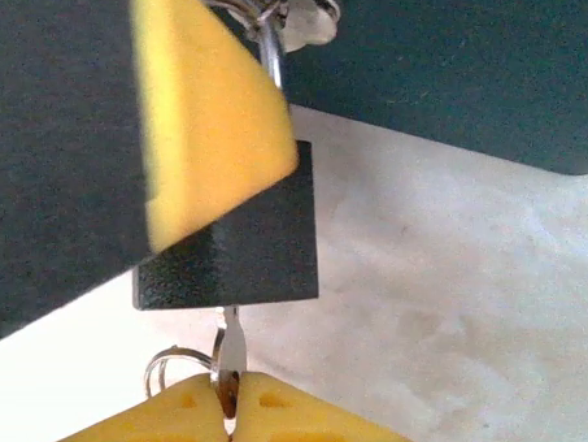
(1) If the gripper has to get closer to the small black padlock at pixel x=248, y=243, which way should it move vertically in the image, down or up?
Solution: up
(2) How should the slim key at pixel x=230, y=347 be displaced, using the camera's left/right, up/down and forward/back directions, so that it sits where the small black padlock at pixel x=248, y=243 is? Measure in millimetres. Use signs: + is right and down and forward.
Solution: [+3, -19, -9]
